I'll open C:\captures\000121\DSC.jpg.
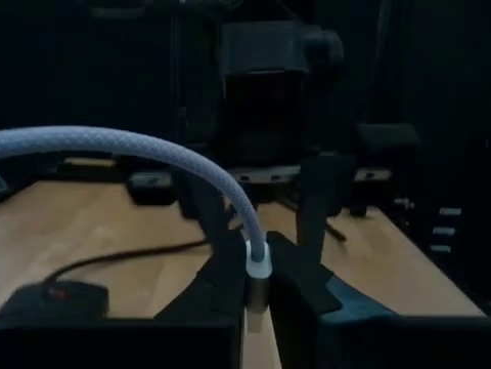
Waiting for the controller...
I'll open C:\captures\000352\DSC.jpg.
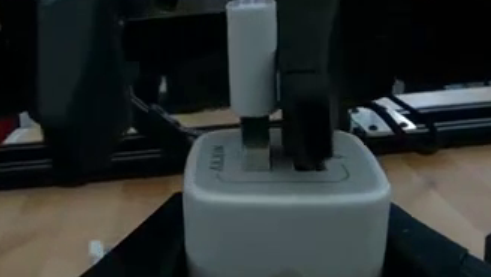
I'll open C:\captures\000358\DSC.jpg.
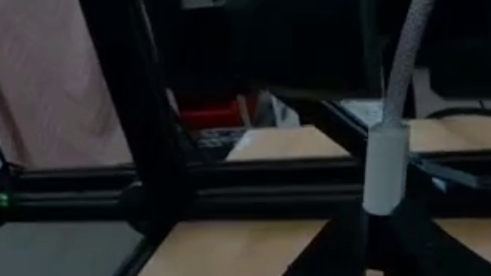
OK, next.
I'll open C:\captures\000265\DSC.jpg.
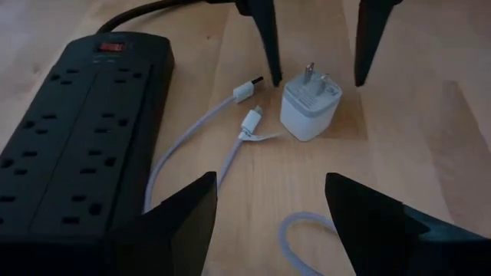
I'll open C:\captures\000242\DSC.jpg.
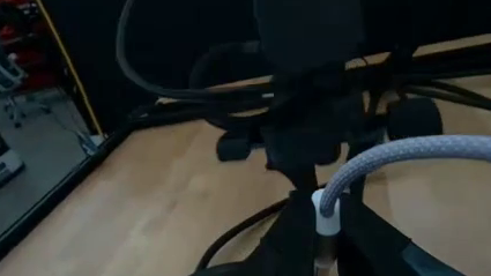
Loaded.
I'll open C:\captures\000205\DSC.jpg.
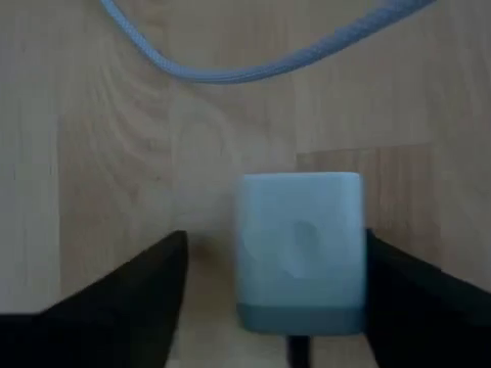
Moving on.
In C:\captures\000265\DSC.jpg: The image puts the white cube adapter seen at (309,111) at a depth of 16.1 centimeters.
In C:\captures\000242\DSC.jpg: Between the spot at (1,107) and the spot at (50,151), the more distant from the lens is the spot at (1,107).
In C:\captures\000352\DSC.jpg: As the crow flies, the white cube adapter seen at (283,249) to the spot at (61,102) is 4.1 centimeters.
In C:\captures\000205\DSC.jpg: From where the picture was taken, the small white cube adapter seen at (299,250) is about 8.4 centimeters away.
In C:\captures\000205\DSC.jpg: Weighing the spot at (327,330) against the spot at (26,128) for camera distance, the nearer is the spot at (327,330).
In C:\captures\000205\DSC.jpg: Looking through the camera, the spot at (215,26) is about 11.6 centimeters away.
